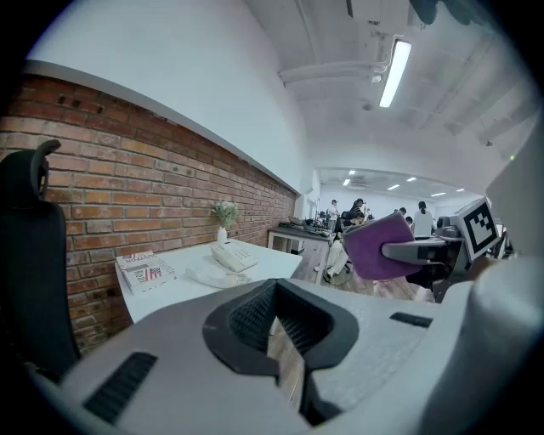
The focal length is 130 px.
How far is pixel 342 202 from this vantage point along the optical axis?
204.89 inches

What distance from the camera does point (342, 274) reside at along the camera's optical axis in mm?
2164

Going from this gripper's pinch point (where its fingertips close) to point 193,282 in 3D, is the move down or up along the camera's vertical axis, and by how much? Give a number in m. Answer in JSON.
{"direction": "down", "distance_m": 0.184}

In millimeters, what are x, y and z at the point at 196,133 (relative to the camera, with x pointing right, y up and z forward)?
(-466, 505, 636)

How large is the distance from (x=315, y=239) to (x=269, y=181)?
937mm

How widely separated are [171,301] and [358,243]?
48.8cm

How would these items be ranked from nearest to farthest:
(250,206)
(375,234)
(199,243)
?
(375,234) < (199,243) < (250,206)

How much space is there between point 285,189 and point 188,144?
1761 mm

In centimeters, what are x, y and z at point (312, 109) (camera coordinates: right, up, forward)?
(80.4, 221.3, 212.9)

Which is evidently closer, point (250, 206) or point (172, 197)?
point (172, 197)

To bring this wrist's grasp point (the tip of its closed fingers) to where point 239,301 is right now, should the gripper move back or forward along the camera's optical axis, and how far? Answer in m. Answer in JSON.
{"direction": "back", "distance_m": 0.040}

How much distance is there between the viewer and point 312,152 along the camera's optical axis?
2722mm

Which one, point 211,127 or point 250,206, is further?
point 250,206

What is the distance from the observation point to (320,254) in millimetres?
3244

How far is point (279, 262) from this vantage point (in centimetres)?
67.3

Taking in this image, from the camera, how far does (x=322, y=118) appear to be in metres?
2.359

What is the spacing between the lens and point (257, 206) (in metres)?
1.419

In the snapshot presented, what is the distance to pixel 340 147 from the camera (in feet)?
7.947

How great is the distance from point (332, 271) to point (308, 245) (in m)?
1.533

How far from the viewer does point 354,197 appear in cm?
494.0

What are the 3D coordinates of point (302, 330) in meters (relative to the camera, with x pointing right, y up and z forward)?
(0.020, -0.079, 0.071)

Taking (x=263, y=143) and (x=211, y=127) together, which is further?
(x=263, y=143)

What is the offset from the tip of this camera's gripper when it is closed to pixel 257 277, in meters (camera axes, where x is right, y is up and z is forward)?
(-0.074, -0.199, 0.388)

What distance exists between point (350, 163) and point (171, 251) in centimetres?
312.8

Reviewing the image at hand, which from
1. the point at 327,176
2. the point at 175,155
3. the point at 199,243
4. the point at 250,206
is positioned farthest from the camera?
the point at 327,176

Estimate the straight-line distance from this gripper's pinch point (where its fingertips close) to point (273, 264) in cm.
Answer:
57.1

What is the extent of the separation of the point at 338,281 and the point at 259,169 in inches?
84.63
